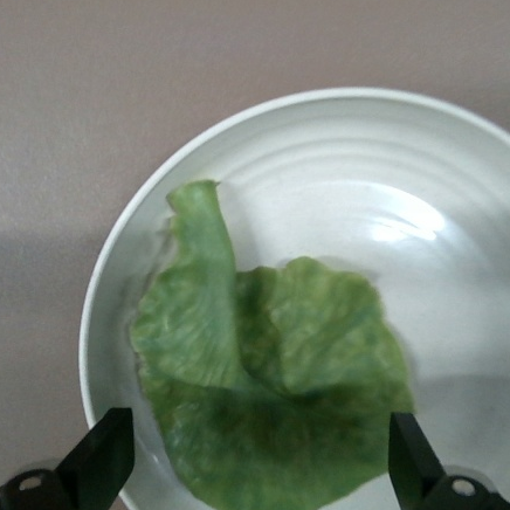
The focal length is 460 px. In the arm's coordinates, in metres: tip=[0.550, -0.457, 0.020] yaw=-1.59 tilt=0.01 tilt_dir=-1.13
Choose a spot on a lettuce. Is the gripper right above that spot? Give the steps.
Lettuce: pixel (264, 387)
Spot straight below the gripper: (262, 430)
Offset right in the picture ≈ 0.002 m
Offset up in the picture ≈ 0.015 m
Picture right, in the arm's axes = (cos(yaw), sin(yaw)) = (cos(-1.59), sin(-1.59)) = (-0.019, -1.000)
Picture up, in the arm's axes = (-sin(yaw), cos(yaw)) = (1.000, -0.019)
Move = offset right × picture right + offset up × picture up = 0.002 × (-0.019, -1.000) + 0.015 × (1.000, -0.019) = (0.015, -0.002) m
Target = tip + move = (0.550, -0.457) + (0.015, -0.002) = (0.565, -0.459) m
Distance to move = √(0.015² + (-0.002)²) = 0.015 m
Lined up (within 0.02 m)? 0.015 < 0.02, so yes
